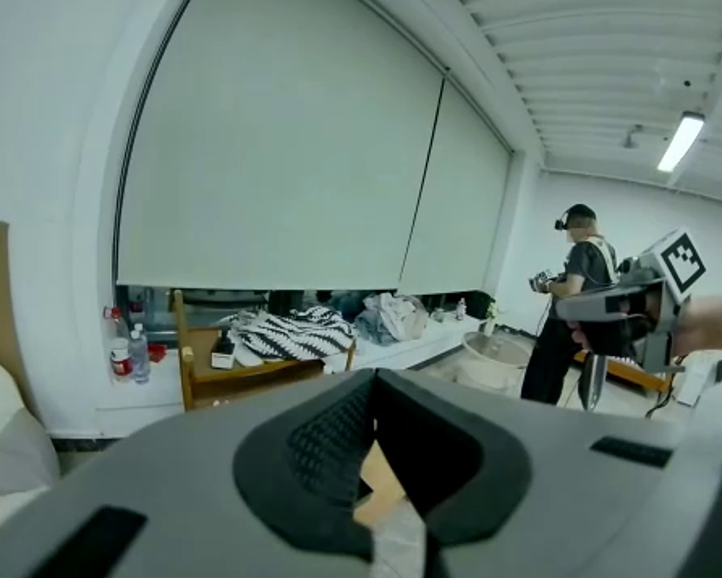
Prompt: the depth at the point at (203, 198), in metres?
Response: ~0.917 metres

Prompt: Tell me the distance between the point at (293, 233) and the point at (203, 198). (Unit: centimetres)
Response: ~47.8 centimetres

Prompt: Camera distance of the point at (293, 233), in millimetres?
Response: ~1247 millimetres

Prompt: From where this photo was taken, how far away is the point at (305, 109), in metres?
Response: ~1.019 metres

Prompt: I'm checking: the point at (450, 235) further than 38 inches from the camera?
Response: yes

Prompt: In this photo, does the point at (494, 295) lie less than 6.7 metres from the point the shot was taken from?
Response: yes

